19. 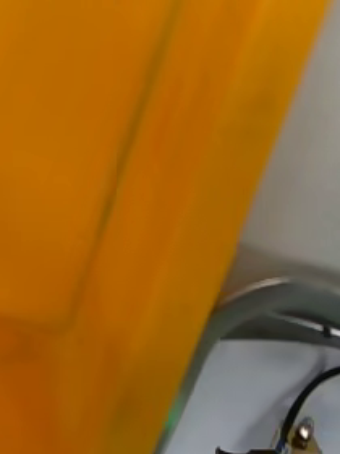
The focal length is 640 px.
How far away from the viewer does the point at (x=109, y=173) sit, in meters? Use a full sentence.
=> Seen from the camera, the point at (x=109, y=173) lies at a depth of 0.217 m.
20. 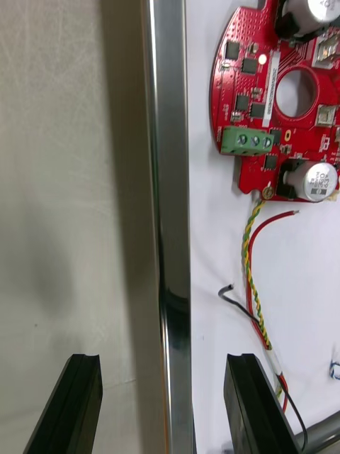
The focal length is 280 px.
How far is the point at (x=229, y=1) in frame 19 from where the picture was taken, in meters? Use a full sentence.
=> The distance between the lens and the point at (x=229, y=1) in frame 19 is 0.160 m.
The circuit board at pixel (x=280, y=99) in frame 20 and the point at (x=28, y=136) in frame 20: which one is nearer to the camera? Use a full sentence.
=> The nearer to the camera, of the circuit board at pixel (x=280, y=99) in frame 20 and the point at (x=28, y=136) in frame 20, is the point at (x=28, y=136) in frame 20.
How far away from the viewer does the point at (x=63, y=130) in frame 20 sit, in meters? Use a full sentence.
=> The camera is separated from the point at (x=63, y=130) in frame 20 by 0.098 m.
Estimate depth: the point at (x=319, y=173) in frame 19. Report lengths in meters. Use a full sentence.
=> The camera sees the point at (x=319, y=173) in frame 19 at a depth of 0.232 m.
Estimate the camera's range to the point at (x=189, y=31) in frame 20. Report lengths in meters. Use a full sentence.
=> The point at (x=189, y=31) in frame 20 has a depth from the camera of 0.103 m.
